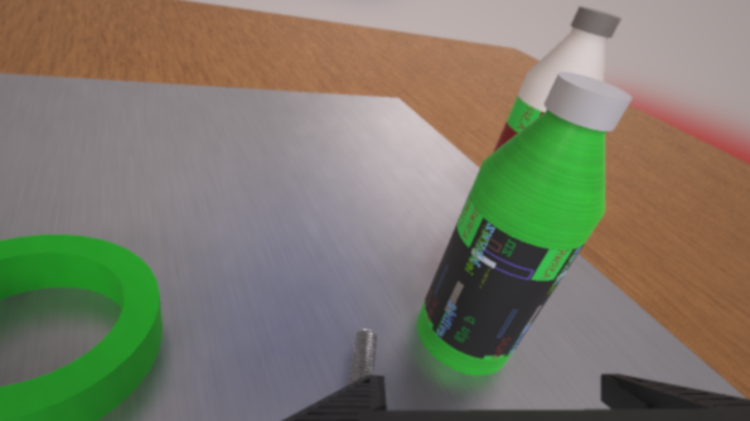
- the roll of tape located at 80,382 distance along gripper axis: 2.0 centimetres.
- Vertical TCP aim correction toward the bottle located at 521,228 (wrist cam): Up.
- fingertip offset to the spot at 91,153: 25.7 centimetres to the left, then 10.8 centimetres up, then 18.9 centimetres forward.
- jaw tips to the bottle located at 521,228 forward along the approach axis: 4.2 centimetres.
